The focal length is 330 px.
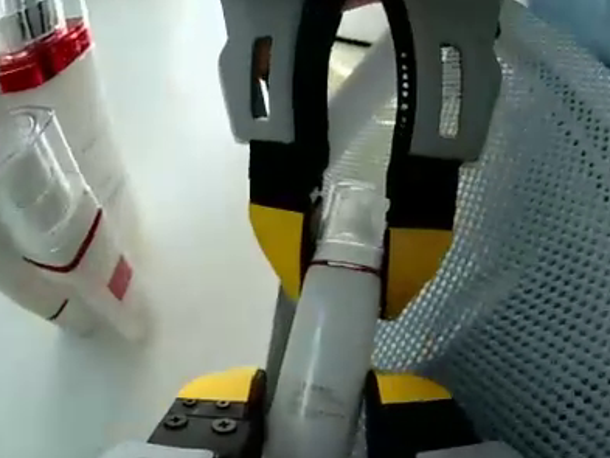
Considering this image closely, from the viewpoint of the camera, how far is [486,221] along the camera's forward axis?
5.20 inches

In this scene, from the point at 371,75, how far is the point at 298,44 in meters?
0.15

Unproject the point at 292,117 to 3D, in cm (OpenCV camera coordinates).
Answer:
(-0.4, -3.4, 9.6)

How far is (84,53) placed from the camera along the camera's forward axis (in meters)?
0.09

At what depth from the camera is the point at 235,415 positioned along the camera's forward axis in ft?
0.25

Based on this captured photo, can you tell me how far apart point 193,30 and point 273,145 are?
0.39 metres

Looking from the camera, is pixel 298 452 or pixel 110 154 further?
pixel 110 154

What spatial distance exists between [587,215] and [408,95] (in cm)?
8.1

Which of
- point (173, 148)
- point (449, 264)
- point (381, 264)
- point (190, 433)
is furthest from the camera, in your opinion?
point (173, 148)

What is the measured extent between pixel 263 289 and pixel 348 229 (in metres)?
0.07

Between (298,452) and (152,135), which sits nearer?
(298,452)

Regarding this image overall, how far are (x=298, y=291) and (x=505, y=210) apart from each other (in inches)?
3.75

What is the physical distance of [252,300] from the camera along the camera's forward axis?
0.17 meters

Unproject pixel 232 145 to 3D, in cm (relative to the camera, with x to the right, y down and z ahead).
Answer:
(-5.4, -6.2, 23.6)

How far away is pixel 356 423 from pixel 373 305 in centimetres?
4.1

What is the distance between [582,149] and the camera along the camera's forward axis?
9.3 centimetres

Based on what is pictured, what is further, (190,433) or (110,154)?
(110,154)

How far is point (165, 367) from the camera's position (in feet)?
0.46

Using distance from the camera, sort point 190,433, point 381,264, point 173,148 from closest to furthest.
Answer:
point 190,433 → point 381,264 → point 173,148

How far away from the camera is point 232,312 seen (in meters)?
0.16

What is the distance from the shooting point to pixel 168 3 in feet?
1.47

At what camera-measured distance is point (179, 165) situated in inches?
8.60

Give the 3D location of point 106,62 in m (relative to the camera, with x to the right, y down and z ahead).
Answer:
(-0.237, -0.196, 0.304)
